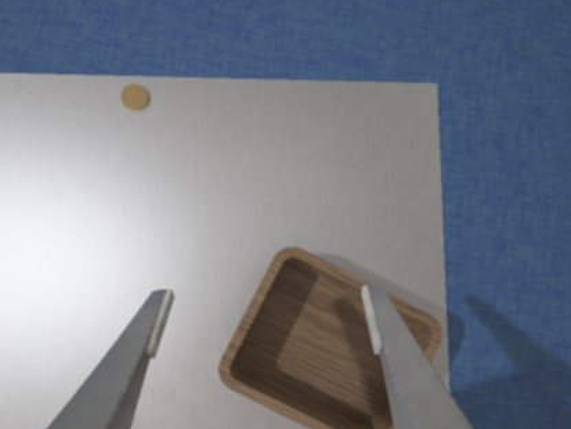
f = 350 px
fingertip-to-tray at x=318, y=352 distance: 4.9 inches
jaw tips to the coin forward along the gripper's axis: 6.9 inches
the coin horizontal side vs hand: left
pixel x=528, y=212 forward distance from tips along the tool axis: 5.0 inches
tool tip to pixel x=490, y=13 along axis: 9.5 inches
